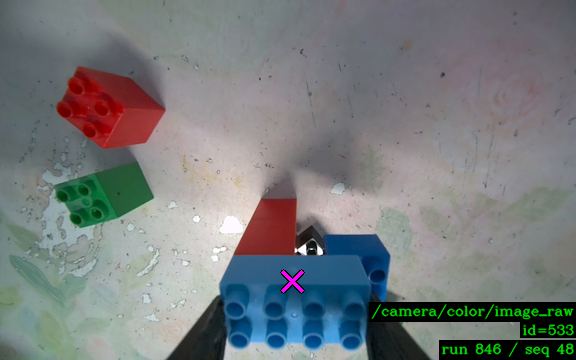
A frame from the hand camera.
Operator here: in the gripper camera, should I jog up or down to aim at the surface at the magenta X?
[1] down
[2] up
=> [2] up
